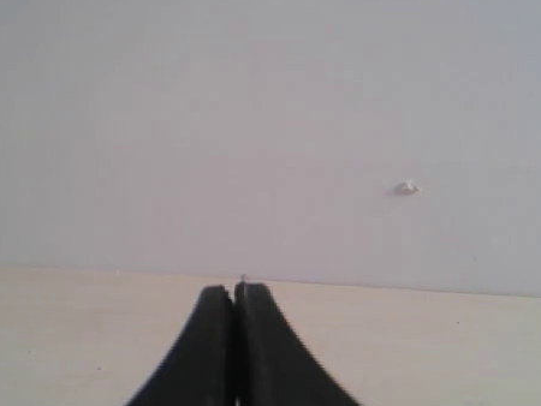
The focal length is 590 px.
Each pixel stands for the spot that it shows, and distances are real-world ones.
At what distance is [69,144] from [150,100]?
114mm

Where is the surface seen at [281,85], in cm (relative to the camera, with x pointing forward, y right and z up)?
(63.5, 1.2, 12.7)

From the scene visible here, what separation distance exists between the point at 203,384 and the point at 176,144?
60.0 centimetres

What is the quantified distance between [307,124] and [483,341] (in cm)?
28.5

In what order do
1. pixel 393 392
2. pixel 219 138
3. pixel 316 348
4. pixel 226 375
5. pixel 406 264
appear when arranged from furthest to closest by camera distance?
pixel 406 264 → pixel 219 138 → pixel 316 348 → pixel 393 392 → pixel 226 375

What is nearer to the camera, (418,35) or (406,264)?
(418,35)

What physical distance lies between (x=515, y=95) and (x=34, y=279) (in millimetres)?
584

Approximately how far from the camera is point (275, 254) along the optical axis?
2.357 feet

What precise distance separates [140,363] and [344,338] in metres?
0.21

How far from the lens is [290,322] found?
0.64m

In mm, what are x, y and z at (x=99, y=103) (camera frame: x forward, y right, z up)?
(649, -193, 111)

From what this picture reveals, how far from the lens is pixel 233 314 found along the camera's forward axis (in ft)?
0.34

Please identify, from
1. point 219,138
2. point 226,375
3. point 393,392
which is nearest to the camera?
point 226,375

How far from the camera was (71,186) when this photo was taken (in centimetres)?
69.2

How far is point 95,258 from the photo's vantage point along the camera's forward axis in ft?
2.40

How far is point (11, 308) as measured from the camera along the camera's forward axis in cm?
64.3

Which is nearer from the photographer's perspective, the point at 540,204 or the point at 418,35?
the point at 418,35

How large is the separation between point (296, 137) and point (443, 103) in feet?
0.52

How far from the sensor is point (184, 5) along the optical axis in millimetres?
603

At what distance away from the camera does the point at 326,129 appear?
65.4 centimetres

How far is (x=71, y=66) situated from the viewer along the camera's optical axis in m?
0.63

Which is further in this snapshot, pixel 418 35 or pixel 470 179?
pixel 470 179

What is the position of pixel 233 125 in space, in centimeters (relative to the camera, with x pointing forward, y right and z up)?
(65.5, -4.1, 8.7)
